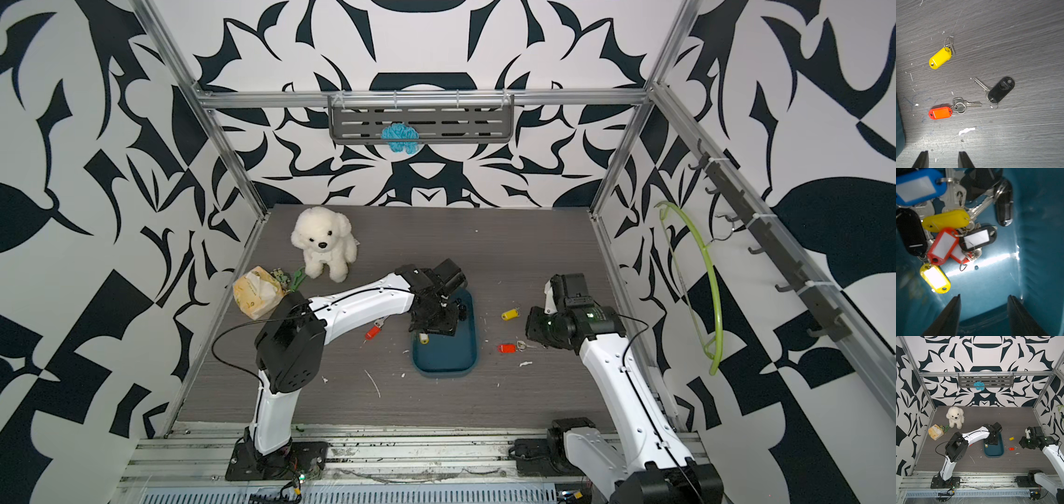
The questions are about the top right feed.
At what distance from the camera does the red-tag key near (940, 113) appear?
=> 21.2 centimetres
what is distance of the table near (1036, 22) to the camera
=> 21.2 centimetres
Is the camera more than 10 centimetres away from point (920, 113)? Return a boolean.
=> true
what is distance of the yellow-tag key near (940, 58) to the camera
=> 20.6 centimetres
